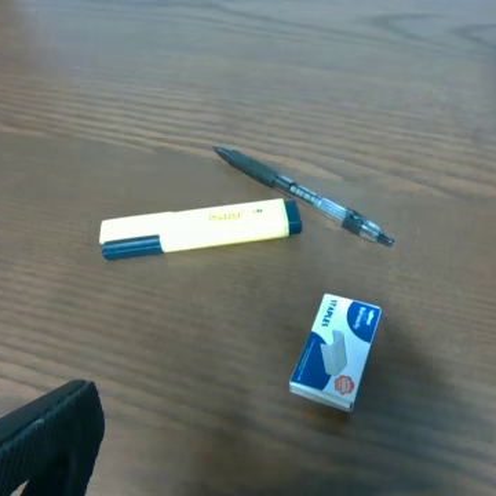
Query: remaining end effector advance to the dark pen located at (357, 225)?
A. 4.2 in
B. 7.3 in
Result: B.
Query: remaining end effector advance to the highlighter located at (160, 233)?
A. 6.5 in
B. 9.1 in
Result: A.
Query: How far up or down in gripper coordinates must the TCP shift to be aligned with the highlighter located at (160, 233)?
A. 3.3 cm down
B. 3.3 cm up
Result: A.
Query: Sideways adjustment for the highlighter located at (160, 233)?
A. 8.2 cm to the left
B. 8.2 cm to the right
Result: A.
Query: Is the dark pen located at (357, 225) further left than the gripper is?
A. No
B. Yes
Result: A.
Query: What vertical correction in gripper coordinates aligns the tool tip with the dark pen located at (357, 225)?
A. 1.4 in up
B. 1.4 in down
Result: B.
